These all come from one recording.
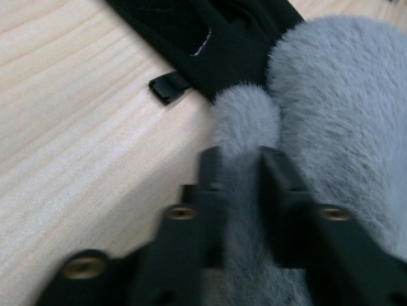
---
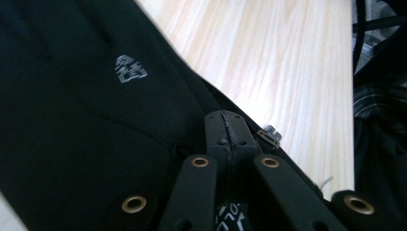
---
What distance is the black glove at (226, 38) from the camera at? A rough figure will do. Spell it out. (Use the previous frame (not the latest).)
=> thirteen centimetres
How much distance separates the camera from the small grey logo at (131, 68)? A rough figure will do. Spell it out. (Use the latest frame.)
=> eleven centimetres
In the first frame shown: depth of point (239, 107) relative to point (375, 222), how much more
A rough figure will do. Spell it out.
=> three centimetres
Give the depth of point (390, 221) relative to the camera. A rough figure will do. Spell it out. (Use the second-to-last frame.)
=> eight centimetres
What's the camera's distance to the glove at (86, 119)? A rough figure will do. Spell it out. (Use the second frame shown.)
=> nine centimetres
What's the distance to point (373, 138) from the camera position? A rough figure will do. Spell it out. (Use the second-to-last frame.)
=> nine centimetres
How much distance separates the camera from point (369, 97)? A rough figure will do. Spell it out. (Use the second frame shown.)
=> twenty-nine centimetres
